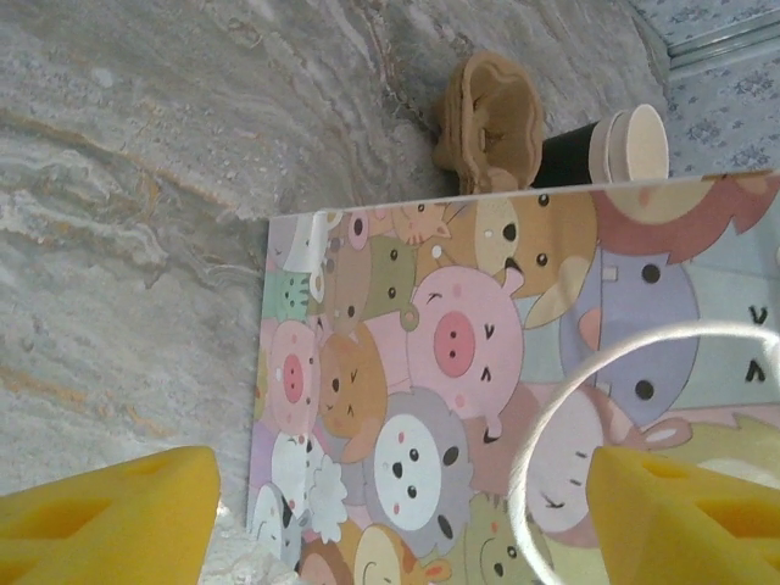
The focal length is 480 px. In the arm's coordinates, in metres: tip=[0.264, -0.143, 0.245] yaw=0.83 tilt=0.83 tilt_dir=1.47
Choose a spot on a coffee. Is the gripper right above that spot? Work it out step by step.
Coffee: at (603, 149)
Where the gripper would land: (134, 360)
Gap right in the picture: about 0.330 m
Gap up in the picture: about 0.159 m
Picture right, in the arm's axes = (cos(yaw), sin(yaw)) = (cos(0.83), sin(0.83)) = (0.675, 0.738)
Picture up, in the arm's axes = (-sin(yaw), cos(yaw)) = (-0.738, 0.675)
Move = gap right * picture right + gap up * picture up = 0.330 * (0.675, 0.738) + 0.159 * (-0.738, 0.675) = (0.105, 0.351) m
Goal = tip + move = (0.264, -0.143) + (0.105, 0.351) = (0.369, 0.208) m
Length of the move = sqrt(0.105^2 + 0.351^2) = 0.366 m
Lined up (within 0.02 m)? 0.366 >= 0.02, so no
